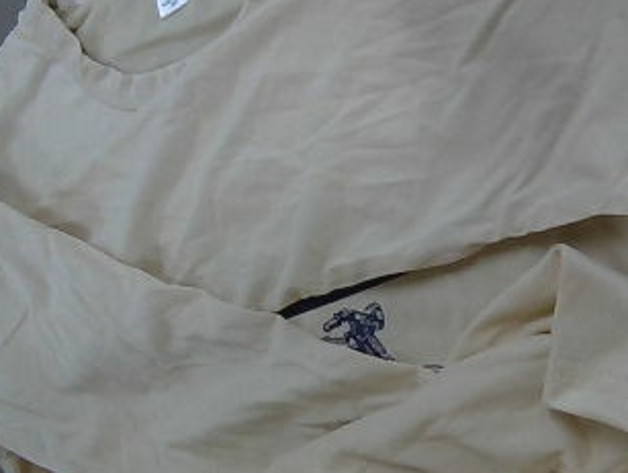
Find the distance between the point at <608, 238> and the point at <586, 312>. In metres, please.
Approx. 0.029 metres

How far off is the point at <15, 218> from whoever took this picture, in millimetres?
Approx. 528 millimetres

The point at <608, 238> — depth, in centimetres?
Approx. 34.5 centimetres

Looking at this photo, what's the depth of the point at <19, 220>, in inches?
Approx. 20.7 inches

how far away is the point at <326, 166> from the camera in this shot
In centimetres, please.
Approx. 41.0 centimetres

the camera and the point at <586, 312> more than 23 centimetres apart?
Yes

